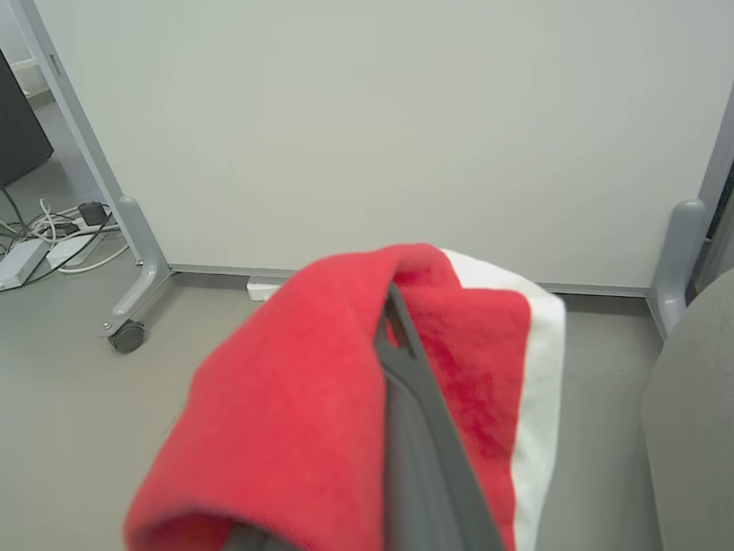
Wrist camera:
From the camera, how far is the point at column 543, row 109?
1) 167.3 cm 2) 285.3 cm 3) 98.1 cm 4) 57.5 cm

4)

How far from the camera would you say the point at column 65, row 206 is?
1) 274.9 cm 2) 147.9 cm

2)

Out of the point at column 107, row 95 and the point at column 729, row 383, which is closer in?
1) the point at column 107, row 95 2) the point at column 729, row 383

2)

